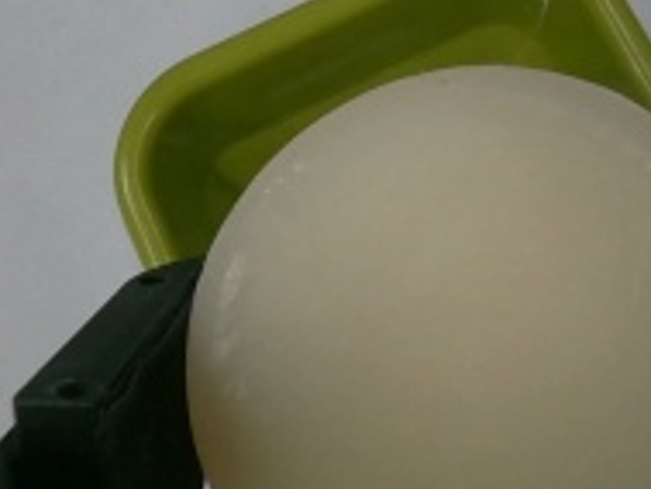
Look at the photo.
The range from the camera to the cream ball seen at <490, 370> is 70 millimetres.
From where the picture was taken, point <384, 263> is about 73 millimetres away.
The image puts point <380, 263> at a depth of 73 millimetres.
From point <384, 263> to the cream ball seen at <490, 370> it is 14 millimetres.
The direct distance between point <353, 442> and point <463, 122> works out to 33 millimetres.
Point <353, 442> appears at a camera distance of 73 millimetres.
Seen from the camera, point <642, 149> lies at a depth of 73 millimetres.
